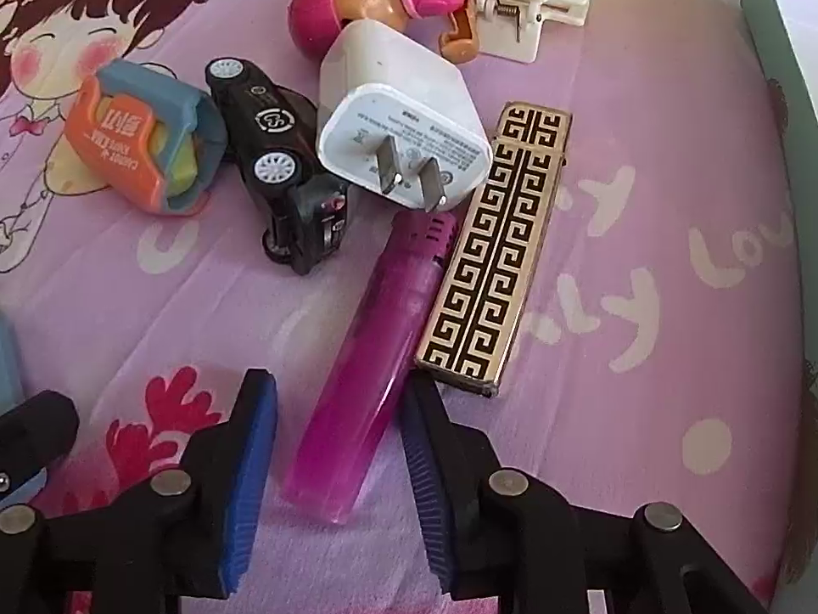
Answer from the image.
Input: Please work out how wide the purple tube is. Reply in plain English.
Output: Maybe 0.6 in.
